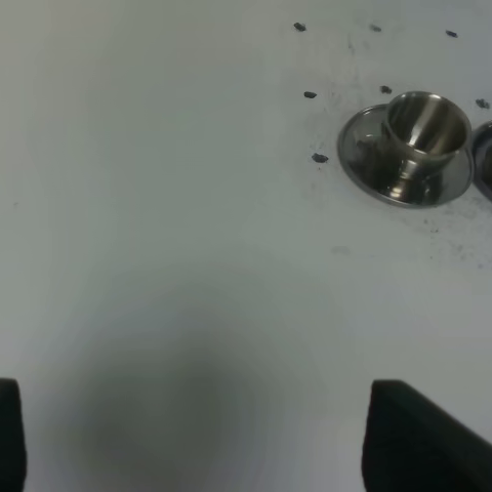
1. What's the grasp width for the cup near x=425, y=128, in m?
0.053m
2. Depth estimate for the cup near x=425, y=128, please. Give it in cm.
42.6cm
